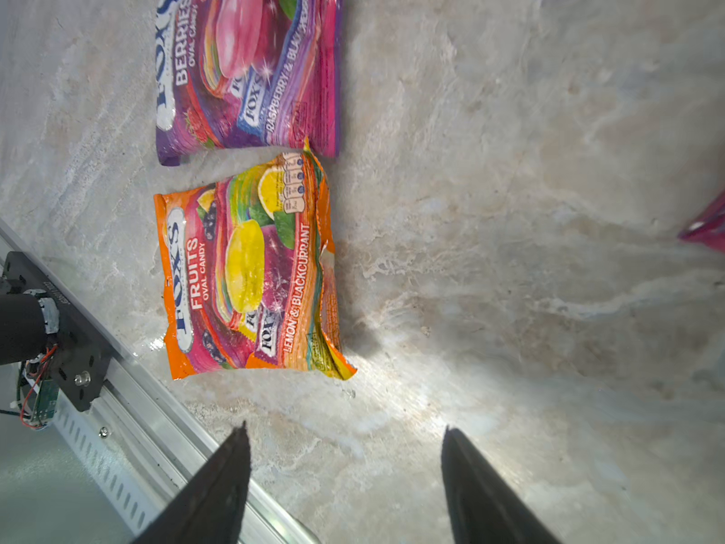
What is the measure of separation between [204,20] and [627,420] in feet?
0.993

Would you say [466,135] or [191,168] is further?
[191,168]

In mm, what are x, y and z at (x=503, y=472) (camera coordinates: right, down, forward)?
(72, 97, 160)

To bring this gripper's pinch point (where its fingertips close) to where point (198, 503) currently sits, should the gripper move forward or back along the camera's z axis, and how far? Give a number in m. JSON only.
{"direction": "back", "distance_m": 0.036}

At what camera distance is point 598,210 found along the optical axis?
0.147 m

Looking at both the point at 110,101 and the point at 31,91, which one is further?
the point at 31,91

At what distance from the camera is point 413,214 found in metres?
0.176

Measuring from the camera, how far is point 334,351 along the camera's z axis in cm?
16.5

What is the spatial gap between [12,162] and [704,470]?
0.633 metres

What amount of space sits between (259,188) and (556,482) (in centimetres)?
21.2

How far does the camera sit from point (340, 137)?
0.629 feet

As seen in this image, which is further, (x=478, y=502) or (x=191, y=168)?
(x=191, y=168)

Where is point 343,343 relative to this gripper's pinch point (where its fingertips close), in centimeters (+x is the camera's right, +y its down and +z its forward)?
(-0.7, -0.8, 9.7)

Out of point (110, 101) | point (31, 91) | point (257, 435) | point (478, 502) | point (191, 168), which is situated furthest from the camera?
point (31, 91)

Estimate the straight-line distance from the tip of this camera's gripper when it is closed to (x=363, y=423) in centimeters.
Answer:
10.0

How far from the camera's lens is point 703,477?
13.5 centimetres

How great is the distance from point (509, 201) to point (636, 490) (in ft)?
0.442

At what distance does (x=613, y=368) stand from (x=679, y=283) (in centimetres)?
4.3

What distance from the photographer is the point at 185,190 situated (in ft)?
0.787

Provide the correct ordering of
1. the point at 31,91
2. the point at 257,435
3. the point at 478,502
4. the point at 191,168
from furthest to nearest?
the point at 31,91, the point at 191,168, the point at 257,435, the point at 478,502

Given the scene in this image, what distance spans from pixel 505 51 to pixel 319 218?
12.5 cm

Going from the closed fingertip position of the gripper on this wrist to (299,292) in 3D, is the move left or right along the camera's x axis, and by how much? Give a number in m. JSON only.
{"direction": "left", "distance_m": 0.029}

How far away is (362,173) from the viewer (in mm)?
187

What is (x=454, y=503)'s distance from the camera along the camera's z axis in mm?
87

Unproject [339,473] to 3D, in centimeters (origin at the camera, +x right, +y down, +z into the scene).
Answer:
(-1.6, 11.9, 19.2)

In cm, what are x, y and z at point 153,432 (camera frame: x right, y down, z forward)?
(-18.2, 13.1, 25.5)

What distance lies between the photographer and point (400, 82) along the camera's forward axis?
17.9 cm
